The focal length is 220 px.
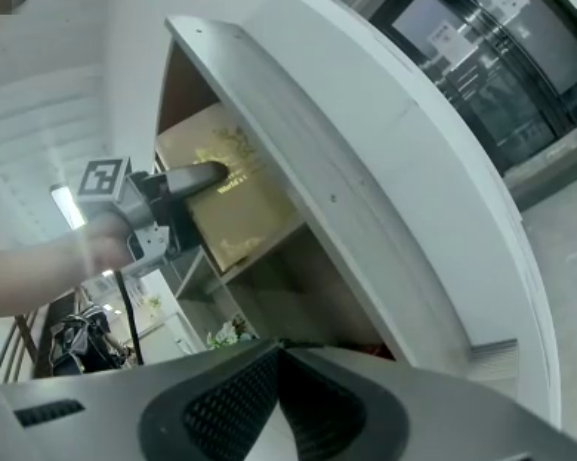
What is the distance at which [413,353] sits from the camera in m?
0.172

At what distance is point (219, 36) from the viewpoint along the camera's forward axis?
0.243m

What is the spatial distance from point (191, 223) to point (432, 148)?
12.85 inches

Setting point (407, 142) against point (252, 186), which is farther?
point (252, 186)

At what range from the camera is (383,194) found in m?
0.261

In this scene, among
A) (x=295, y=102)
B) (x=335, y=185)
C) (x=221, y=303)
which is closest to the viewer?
(x=335, y=185)

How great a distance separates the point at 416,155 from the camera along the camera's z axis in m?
0.226

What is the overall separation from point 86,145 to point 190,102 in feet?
7.955

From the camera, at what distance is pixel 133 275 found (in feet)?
0.776

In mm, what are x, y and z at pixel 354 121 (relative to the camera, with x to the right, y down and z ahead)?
(82, -135, 255)

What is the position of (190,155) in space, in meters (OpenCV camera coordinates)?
(-0.142, -0.108, 0.297)

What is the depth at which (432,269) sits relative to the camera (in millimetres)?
254

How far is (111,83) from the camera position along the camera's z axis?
1.014 metres

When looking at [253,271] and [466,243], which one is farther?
[253,271]

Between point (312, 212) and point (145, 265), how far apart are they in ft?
0.676

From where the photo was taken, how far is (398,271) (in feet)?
0.687

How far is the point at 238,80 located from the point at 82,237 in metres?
0.256
